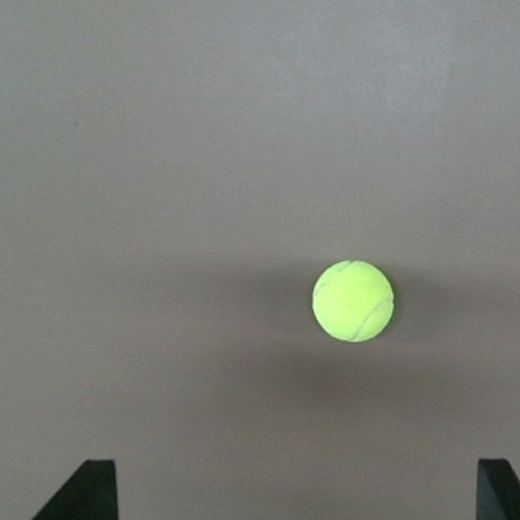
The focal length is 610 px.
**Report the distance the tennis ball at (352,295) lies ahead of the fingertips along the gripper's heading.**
Still 314 mm.

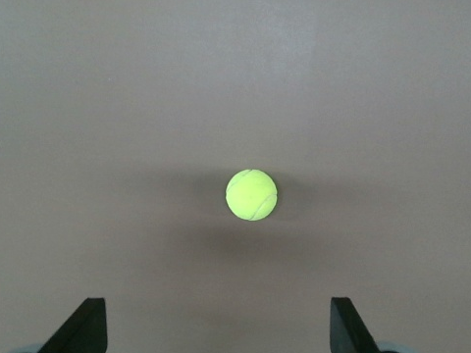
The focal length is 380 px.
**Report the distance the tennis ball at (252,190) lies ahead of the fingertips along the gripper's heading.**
Still 309 mm.

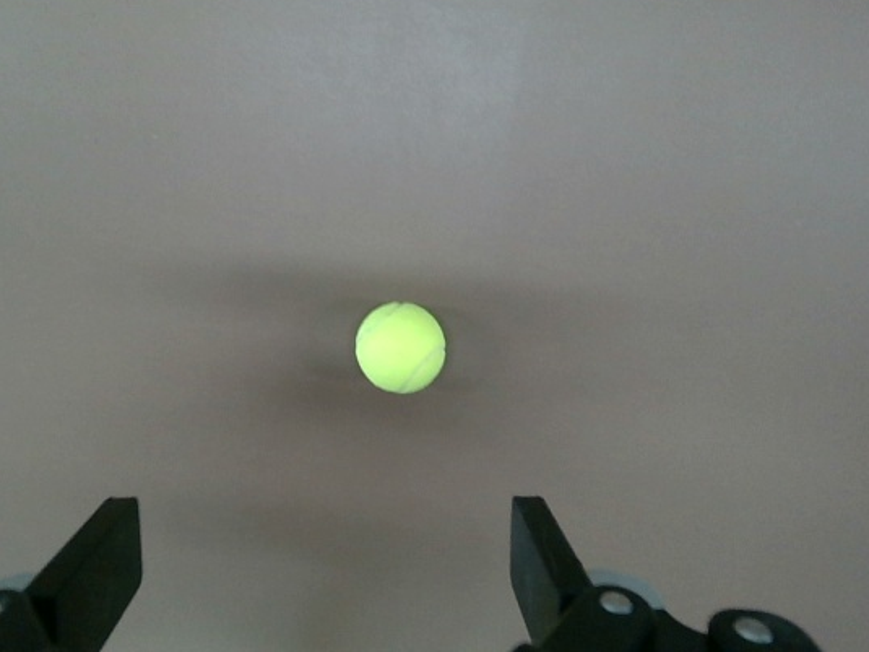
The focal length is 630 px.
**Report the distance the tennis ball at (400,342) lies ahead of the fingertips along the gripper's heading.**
Still 280 mm.

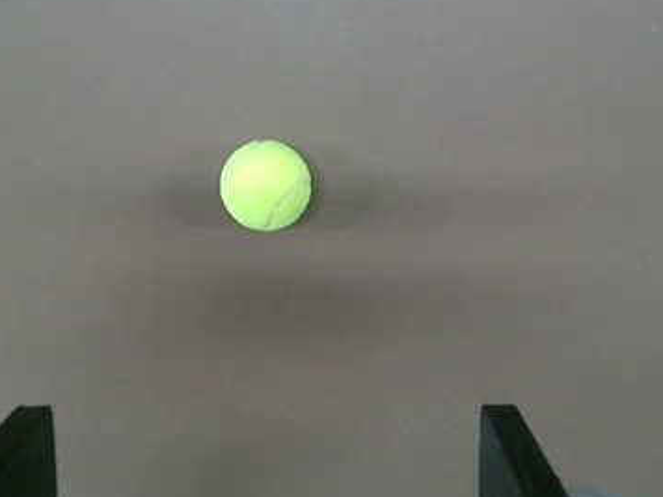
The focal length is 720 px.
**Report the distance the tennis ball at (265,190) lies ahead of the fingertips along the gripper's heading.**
Still 346 mm.

